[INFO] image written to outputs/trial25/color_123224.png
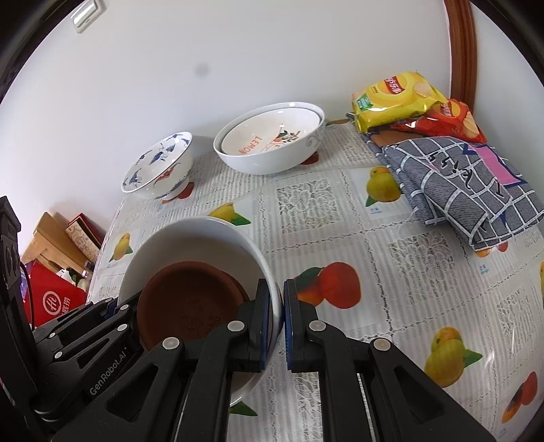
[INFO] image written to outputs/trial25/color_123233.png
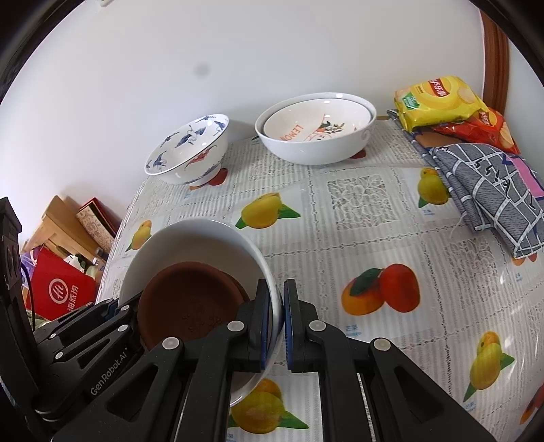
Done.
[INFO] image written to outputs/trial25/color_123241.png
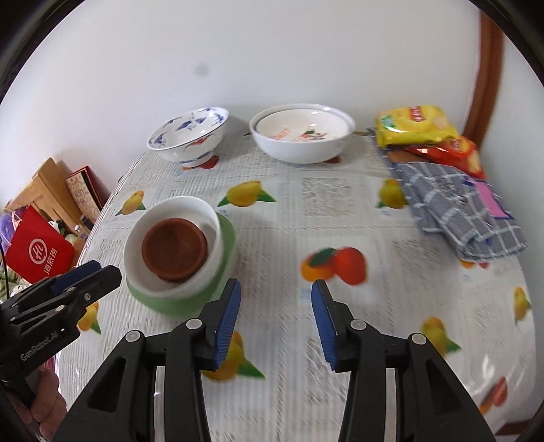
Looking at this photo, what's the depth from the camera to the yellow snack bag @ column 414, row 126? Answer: 312 mm.
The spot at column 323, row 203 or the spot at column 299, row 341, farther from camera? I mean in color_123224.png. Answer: The spot at column 323, row 203.
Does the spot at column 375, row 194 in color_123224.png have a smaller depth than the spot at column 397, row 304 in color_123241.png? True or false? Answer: False.
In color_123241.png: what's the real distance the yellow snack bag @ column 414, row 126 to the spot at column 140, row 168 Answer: 631 mm.
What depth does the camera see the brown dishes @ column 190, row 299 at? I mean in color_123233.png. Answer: 119 mm.
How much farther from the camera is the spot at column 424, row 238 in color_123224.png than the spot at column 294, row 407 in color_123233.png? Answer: 63 mm.
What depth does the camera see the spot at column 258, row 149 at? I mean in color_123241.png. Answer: 419 mm.
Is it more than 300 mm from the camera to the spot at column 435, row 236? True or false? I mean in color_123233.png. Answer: False.
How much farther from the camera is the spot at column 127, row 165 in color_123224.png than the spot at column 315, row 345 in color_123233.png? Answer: 378 mm.
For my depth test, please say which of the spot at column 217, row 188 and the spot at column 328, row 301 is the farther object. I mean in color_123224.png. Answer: The spot at column 217, row 188.
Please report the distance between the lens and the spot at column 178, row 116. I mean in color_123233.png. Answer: 380 mm.
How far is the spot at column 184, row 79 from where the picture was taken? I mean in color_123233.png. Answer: 315 mm.
